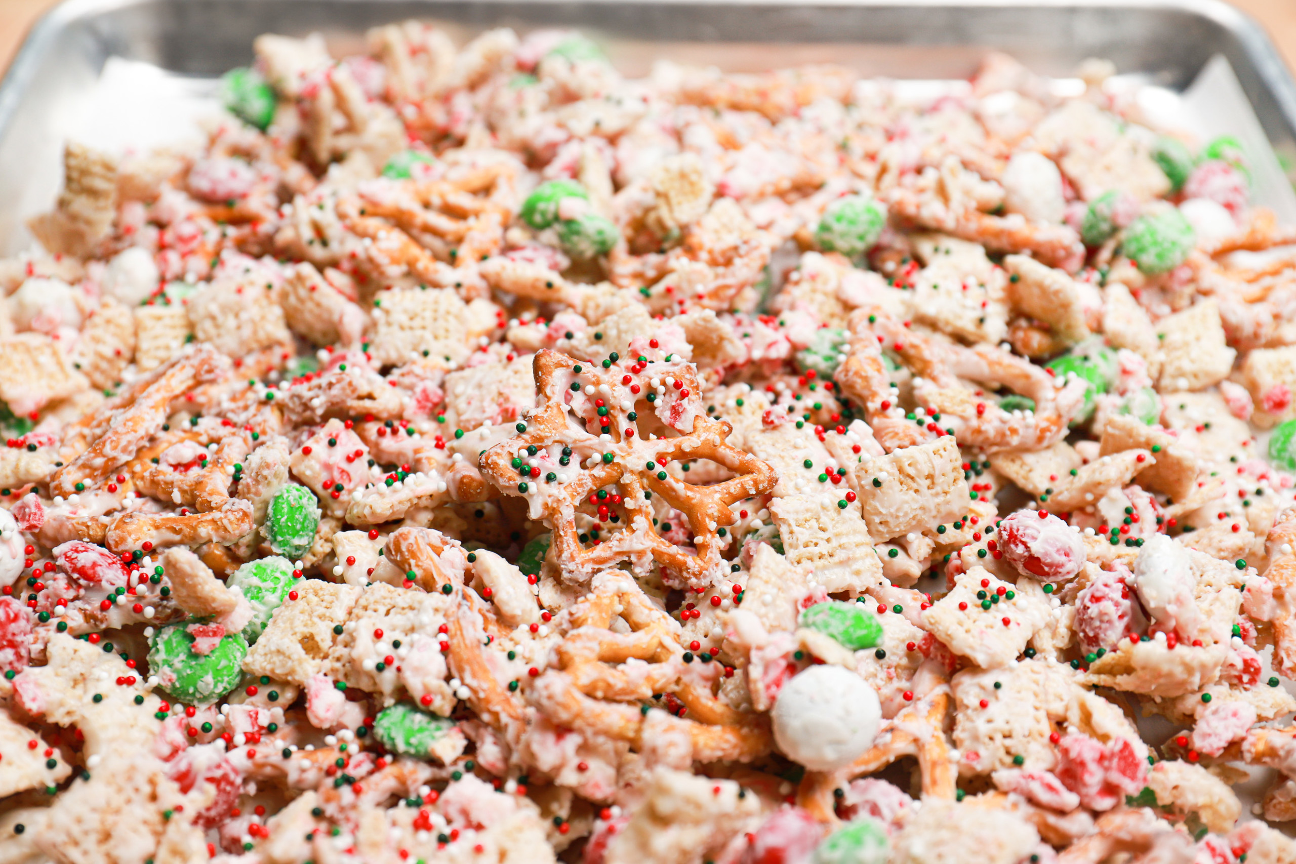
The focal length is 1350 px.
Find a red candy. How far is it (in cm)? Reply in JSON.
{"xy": [1041, 545], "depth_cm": 20.5}
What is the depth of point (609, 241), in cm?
24.7
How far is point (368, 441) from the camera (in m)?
0.222
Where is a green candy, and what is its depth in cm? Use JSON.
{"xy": [196, 666], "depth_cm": 19.7}
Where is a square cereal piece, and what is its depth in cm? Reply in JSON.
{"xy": [410, 653], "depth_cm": 19.0}
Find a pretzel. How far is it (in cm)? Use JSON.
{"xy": [629, 482], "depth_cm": 20.0}
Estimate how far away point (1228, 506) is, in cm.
22.1
